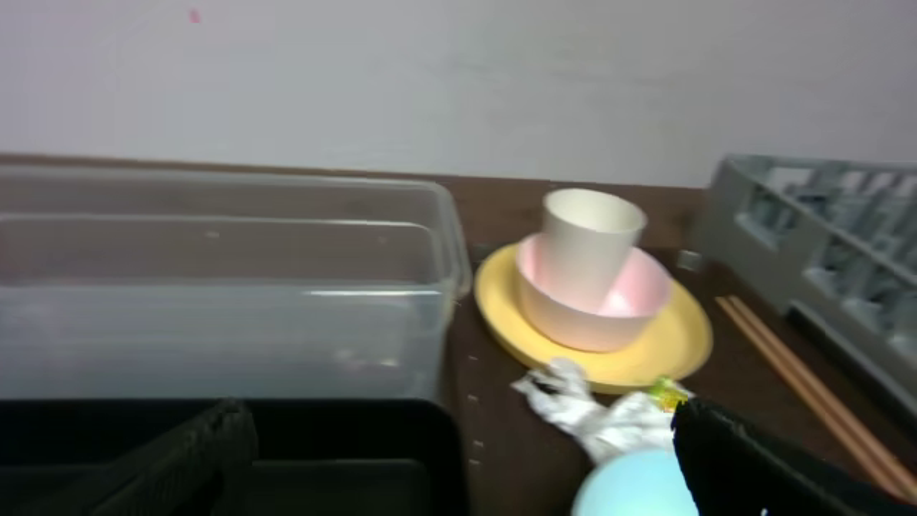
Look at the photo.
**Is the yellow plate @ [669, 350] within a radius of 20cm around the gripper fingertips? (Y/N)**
N

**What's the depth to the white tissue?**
25.8cm

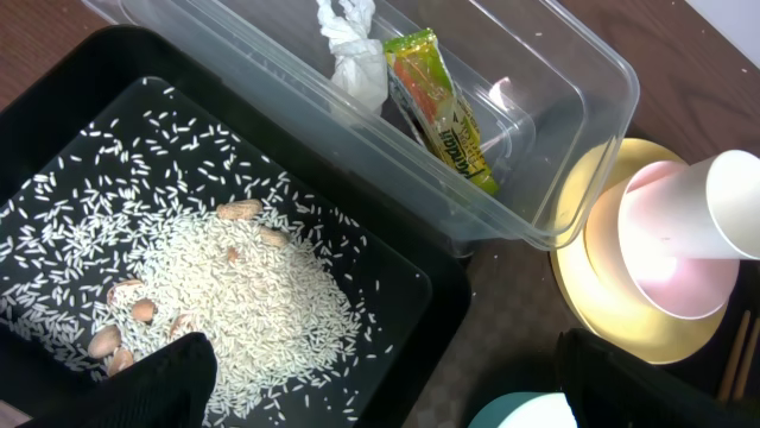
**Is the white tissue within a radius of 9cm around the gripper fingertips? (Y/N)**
N

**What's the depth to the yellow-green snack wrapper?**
27.9cm

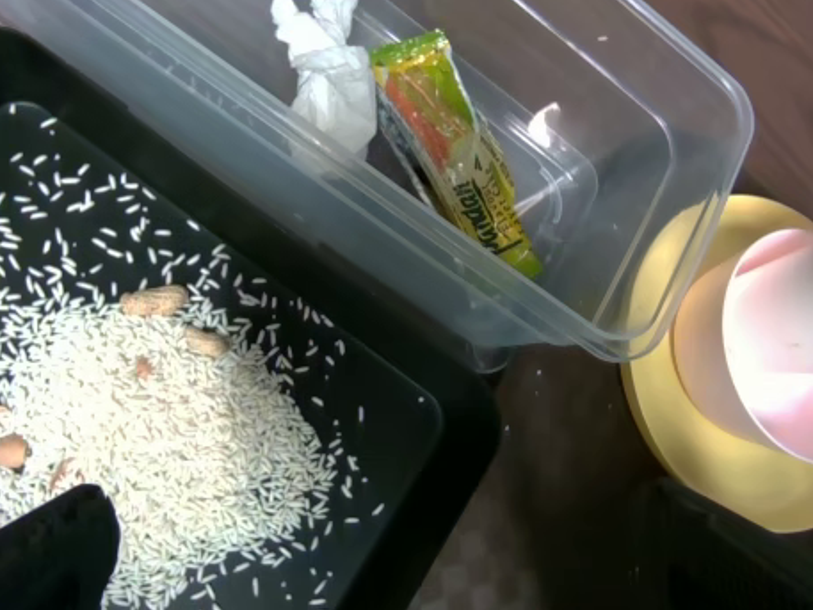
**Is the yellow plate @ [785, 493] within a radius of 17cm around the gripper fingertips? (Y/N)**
N

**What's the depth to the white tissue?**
25.4cm

